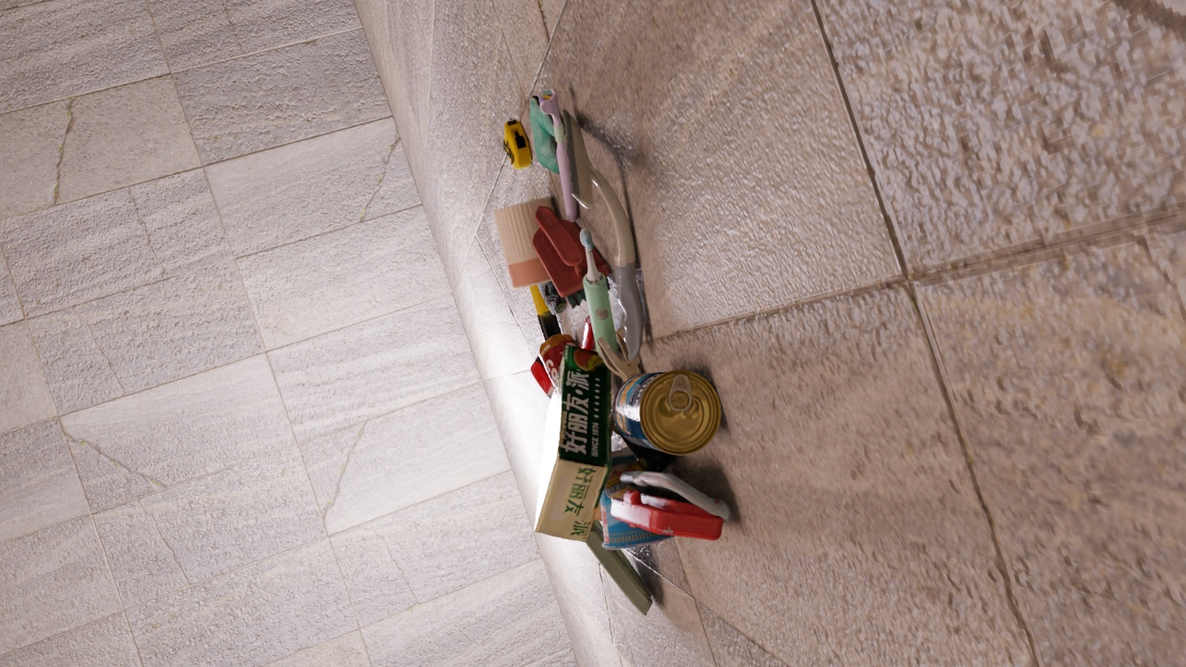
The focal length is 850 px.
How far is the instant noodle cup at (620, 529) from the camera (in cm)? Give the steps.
Edge pixels: (613, 451), (646, 545)
Real span ≈ 12.0 cm
Apparent span = √((646 - 613)² + (545 - 451)²) = 100 px
Depth = focal length × real span / apparent span = 850 × 12.0 / 100 = 102.0 cm
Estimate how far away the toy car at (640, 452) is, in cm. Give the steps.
Edge pixels: (611, 420), (674, 462)
Real span ≈ 8.4 cm
Apparent span = √((674 - 611)² + (462 - 420)²) = 76 px
Depth = focal length × real span / apparent span = 850 × 8.4 / 76 = 93.9 cm
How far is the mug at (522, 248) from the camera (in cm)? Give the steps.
Edge pixels: (522, 202), (522, 287)
Real span ≈ 11.4 cm
Apparent span = 287 - 202 = 85 px
Depth = focal length × real span / apparent span = 850 × 11.4 / 85 = 114.0 cm
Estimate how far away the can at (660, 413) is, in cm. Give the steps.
Edge pixels: (612, 412), (722, 412)
Real span ≈ 10.3 cm
Apparent span = 722 - 612 = 110 px
Depth = focal length × real span / apparent span = 850 × 10.3 / 110 = 79.6 cm
